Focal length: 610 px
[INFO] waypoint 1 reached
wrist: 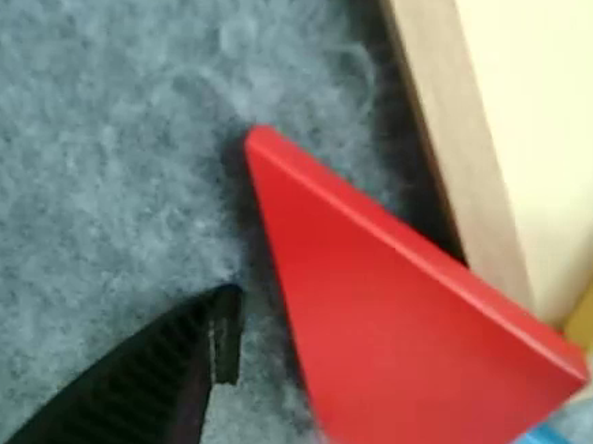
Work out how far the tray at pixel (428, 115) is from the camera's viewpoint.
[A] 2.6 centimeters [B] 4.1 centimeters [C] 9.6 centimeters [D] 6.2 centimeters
C
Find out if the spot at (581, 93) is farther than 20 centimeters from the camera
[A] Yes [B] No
B
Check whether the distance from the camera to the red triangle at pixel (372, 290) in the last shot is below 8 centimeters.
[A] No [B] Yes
A
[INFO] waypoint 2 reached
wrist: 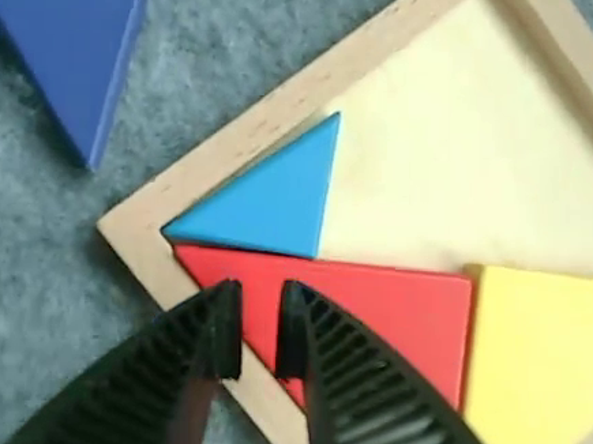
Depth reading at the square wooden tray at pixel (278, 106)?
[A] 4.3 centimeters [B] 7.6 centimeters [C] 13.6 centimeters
C
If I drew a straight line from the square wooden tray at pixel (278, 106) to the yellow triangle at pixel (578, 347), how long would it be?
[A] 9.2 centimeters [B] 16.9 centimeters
A
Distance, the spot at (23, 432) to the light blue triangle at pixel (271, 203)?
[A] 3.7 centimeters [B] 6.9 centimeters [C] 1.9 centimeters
B
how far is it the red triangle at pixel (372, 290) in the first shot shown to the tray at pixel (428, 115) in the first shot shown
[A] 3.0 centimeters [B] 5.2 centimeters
A
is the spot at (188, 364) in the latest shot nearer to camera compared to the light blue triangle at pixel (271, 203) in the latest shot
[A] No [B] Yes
B
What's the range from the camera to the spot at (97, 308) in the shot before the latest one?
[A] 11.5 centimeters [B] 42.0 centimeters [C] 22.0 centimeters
A
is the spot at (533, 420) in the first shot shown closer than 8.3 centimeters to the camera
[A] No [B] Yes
A
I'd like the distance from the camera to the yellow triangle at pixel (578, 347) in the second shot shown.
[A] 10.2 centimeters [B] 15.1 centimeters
B
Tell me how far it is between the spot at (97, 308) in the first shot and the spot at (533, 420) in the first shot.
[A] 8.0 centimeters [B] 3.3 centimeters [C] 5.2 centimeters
A
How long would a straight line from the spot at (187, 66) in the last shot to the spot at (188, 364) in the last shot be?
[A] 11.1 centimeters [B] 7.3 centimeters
B
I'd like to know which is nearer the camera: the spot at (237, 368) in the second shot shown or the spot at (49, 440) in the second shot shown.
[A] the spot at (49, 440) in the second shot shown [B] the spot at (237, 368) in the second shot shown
A
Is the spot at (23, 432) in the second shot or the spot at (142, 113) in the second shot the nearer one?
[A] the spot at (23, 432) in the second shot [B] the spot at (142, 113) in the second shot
A
